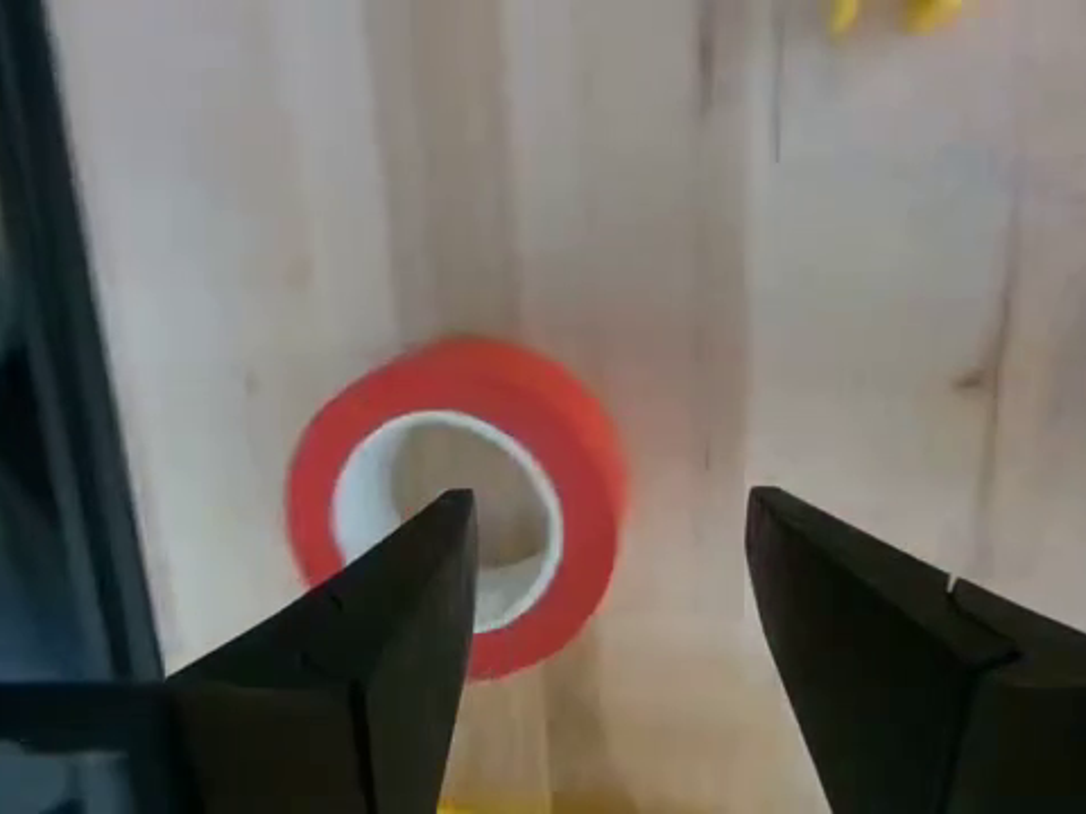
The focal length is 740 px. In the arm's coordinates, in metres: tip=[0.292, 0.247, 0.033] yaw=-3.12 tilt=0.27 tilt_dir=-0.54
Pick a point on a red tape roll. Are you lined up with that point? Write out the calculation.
Red tape roll: pixel (593, 480)
Going straight down, the gripper lands at: (655, 459)
Offset right in the image ≈ -0.009 m
Offset up in the image ≈ 0.002 m
Image right, in the arm's axes = (cos(yaw), sin(yaw)) = (cos(-3.12), sin(-3.12)) = (-1.000, -0.022)
Image up, in the arm's axes = (-sin(yaw), cos(yaw)) = (0.022, -1.000)
Move = offset right × image right + offset up × image up = -0.009 × (-1.000, -0.022) + 0.002 × (0.022, -1.000) = (0.009, -0.002) m
Target = tip + move = (0.292, 0.247) + (0.009, -0.002) = (0.301, 0.245) m
Distance to move = √(0.009² + (-0.002)²) = 0.009 m
Lined up (within 0.02 m)? 0.009 < 0.02, so yes
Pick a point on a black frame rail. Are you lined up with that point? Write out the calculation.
Black frame rail: pixel (66, 340)
Going straight down, the gripper lands at: (655, 459)
Offset right in the image ≈ -0.130 m
Offset up in the image ≈ 0.021 m
Image right, in the arm's axes = (cos(yaw), sin(yaw)) = (cos(-3.12), sin(-3.12)) = (-1.000, -0.022)
Image up, in the arm's axes = (-sin(yaw), cos(yaw)) = (0.022, -1.000)
Move = offset right × image right + offset up × image up = -0.130 × (-1.000, -0.022) + 0.021 × (0.022, -1.000) = (0.130, -0.018) m
Target = tip + move = (0.292, 0.247) + (0.130, -0.018) = (0.422, 0.229) m
Distance to move = √(0.130² + (-0.018)²) = 0.131 m
Lined up (within 0.02 m)? 0.131 ≥ 0.02, so no
